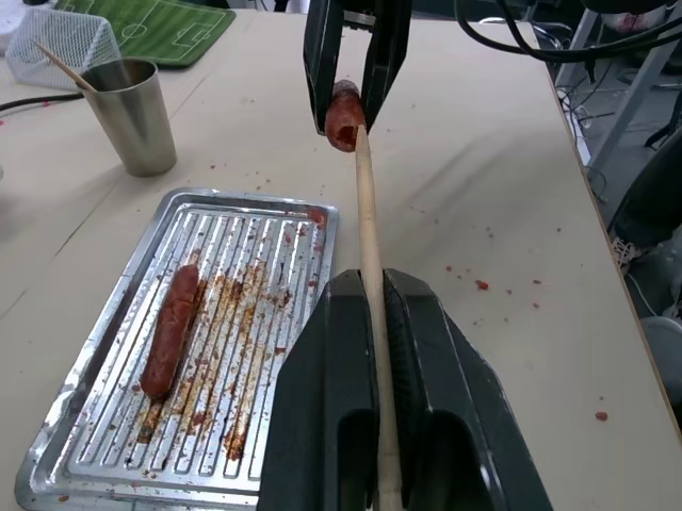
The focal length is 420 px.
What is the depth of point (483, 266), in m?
0.30
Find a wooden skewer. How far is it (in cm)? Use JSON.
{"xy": [367, 225], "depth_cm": 11.2}
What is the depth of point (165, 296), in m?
0.28
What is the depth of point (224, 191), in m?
0.34
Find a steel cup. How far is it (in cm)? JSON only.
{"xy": [133, 116], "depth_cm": 34.3}
